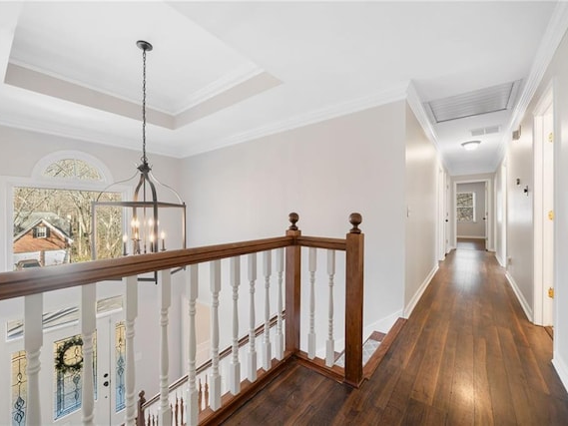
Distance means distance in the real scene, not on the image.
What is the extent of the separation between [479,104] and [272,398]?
3895 millimetres

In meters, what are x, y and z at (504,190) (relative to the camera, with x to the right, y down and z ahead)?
(4.11, -0.43, 4.73)

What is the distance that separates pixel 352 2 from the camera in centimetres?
158

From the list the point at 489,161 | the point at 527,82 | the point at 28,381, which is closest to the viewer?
the point at 28,381

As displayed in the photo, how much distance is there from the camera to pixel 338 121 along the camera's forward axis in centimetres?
300

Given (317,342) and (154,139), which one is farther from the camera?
(154,139)

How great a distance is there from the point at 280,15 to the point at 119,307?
4.58 metres

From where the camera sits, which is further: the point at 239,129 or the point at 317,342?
the point at 239,129

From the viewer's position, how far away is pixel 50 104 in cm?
286

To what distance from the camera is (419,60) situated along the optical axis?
216cm

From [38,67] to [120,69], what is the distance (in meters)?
0.79

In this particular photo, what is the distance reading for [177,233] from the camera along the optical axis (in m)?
5.07

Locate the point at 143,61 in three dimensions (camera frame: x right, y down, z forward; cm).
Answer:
(-145, -156, 255)

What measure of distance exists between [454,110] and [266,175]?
2673mm

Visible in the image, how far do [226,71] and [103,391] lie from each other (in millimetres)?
4934

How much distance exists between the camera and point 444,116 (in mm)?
3540

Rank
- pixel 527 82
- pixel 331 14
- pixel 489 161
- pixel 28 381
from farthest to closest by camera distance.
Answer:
pixel 489 161 → pixel 527 82 → pixel 331 14 → pixel 28 381

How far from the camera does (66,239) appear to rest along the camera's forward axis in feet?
12.1

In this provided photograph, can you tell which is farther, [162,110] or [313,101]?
[162,110]

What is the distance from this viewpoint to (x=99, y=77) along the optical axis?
2.84 meters

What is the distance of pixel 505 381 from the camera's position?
1.67 metres

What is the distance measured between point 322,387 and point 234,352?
0.63 meters

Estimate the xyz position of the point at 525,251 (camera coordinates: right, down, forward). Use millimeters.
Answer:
(2682, 433, 2819)
